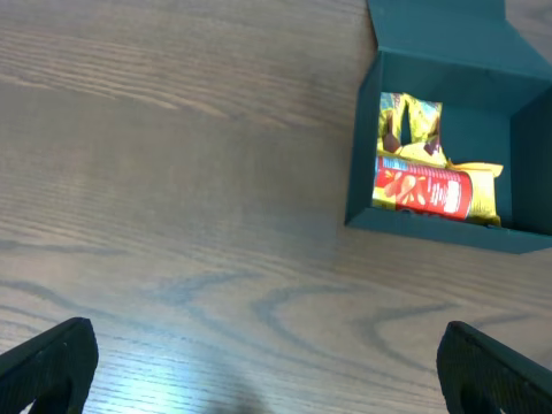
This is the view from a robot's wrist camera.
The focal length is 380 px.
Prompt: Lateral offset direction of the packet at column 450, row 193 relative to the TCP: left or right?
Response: right

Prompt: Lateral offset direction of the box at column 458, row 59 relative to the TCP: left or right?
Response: right

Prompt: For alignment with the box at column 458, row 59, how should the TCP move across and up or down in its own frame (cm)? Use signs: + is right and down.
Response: 20.7, -4.0

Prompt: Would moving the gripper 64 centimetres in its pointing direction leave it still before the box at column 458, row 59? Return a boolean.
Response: false

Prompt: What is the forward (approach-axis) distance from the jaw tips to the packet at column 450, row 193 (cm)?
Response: 26.4

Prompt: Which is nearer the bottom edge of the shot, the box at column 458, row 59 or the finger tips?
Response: the finger tips

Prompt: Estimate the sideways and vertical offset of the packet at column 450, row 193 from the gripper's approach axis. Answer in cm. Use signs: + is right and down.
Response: 18.2, 7.7

